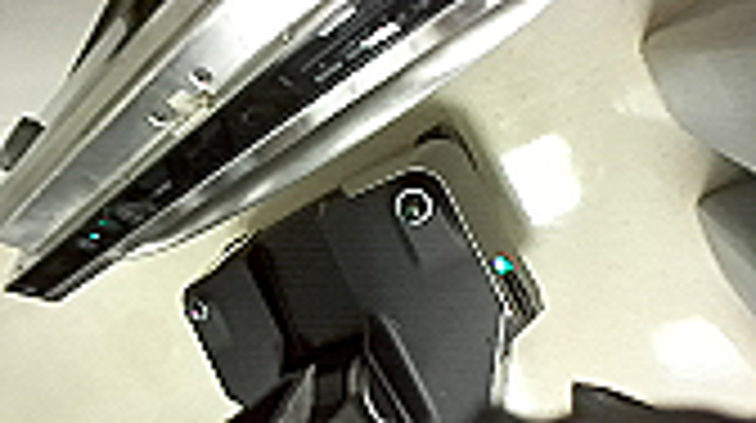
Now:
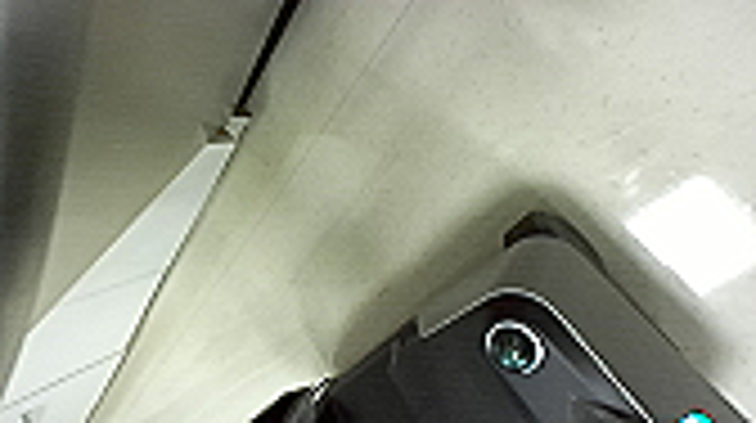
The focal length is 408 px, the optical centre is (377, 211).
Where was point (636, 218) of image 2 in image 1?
[507, 143]
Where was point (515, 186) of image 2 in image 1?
[432, 102]
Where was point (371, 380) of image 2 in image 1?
[295, 229]
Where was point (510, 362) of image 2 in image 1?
[410, 216]
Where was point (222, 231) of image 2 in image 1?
hidden
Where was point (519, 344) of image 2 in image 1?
[418, 204]
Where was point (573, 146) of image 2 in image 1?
[480, 80]
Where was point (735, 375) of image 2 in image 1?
[535, 255]
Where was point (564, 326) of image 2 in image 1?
[448, 196]
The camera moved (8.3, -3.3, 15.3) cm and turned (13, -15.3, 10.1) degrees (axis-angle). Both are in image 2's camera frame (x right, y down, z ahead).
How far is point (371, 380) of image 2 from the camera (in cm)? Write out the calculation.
Same point in image 1: (295, 229)
Lens distortion: small
With the camera's turn undone = (295, 229) rotated by (-13, 15.3, -10.1) degrees = (417, 328)
Parallax in y = 328 − 380 = -52 px
Pixels from centre = 328 − 211 = 117 px
Depth = (focal length × move down − pixels from centre × move ahead) ÷ parallax = (408 × (-3.3) − 117 × 15.3) ÷ (-52) = (-1346.4 − 1790.1) ÷ (-52) = -3136.5 ÷ (-52) = 60.3 cm
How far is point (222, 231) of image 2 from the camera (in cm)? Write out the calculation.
Same point in image 1: hidden, so can't triangulate
Estimated depth ≈ 108.6 cm
